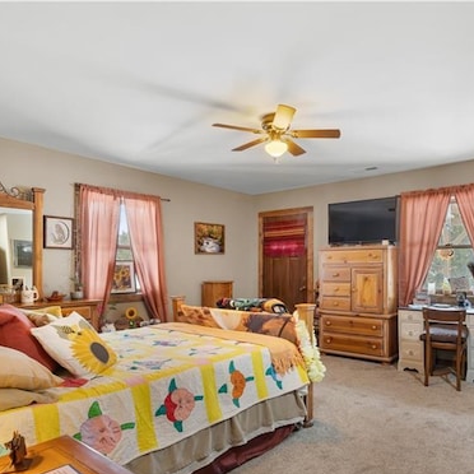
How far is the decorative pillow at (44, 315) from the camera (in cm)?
218.6
